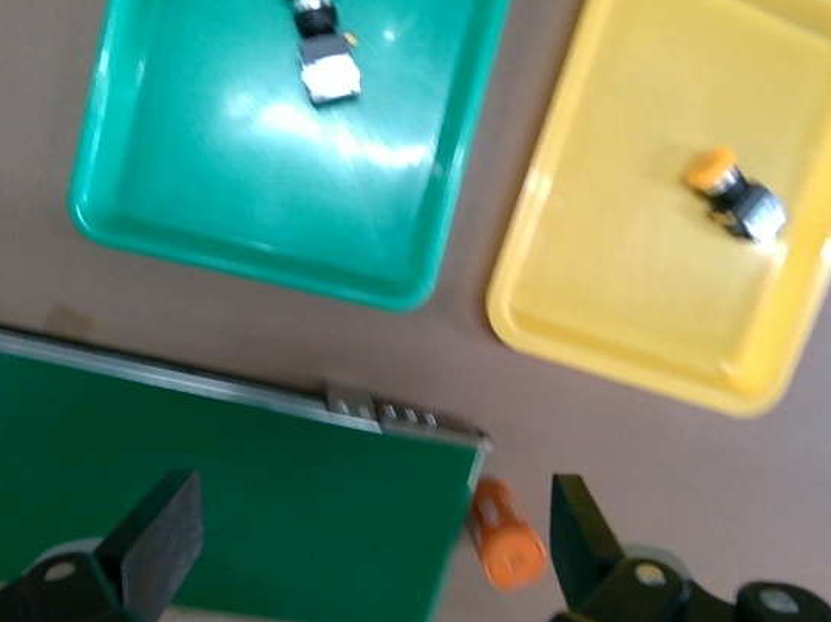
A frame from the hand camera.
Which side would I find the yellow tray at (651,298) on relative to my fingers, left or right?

Right, I think.

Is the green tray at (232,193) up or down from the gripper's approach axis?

Move the gripper up.

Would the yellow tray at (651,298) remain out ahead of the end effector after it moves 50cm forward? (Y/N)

N

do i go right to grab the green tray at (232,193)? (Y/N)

N

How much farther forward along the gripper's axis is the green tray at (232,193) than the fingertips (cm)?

Approx. 27.6cm.

